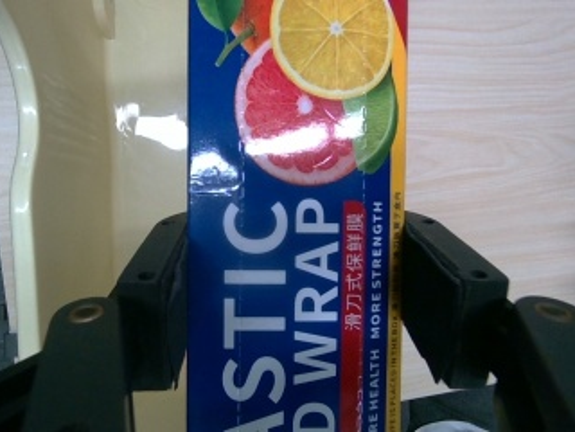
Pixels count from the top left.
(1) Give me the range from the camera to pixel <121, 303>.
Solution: 6.9cm
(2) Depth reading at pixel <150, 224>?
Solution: 33.4cm
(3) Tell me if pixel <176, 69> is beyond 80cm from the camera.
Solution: no
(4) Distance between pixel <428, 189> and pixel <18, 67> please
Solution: 35.3cm
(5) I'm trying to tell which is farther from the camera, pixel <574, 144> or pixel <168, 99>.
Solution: pixel <574, 144>
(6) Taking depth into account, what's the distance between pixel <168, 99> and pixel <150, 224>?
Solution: 11.0cm
